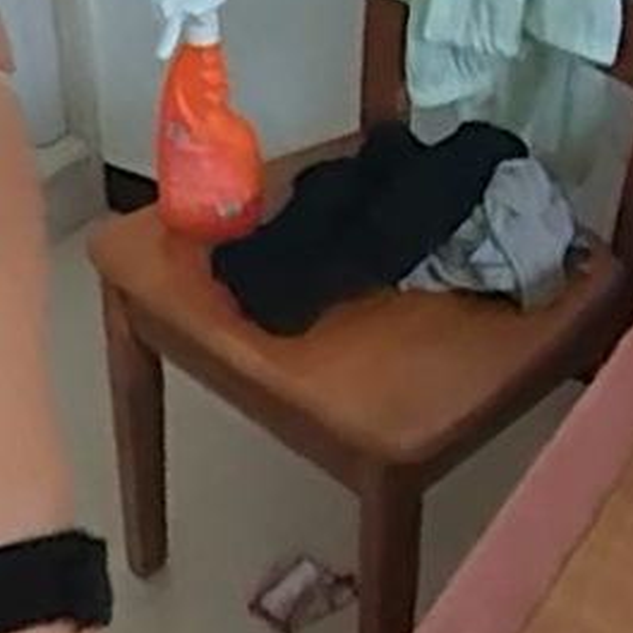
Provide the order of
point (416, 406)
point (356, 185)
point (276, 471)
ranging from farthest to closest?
point (276, 471), point (356, 185), point (416, 406)

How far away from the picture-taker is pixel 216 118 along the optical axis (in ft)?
4.33

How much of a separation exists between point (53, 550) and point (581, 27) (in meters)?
1.01

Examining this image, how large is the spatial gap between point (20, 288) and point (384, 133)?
1.02 metres

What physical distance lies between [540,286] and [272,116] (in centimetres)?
54.3

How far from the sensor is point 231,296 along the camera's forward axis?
1.29 metres

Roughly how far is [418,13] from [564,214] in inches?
9.40

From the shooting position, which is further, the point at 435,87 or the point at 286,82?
the point at 286,82

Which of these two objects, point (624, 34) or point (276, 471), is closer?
point (624, 34)

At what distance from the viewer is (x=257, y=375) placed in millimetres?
1239

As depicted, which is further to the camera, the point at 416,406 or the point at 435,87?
the point at 435,87

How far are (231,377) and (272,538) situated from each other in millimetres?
414

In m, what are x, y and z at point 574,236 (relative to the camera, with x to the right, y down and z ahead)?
(0.241, -0.075, 1.341)

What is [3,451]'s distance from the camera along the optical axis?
373 millimetres

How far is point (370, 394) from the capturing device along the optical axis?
1.22 m

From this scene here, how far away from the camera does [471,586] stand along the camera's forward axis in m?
0.88

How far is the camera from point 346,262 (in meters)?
1.35

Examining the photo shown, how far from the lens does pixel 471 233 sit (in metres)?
1.30

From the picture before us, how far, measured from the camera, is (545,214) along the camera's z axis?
1334 mm

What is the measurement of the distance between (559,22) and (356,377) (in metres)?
0.37

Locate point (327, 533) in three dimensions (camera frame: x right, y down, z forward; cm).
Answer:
(1.2, 23.6, 159.8)

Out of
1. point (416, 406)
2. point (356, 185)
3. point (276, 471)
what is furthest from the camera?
point (276, 471)

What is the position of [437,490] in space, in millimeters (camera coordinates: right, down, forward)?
(103, 147, 1242)
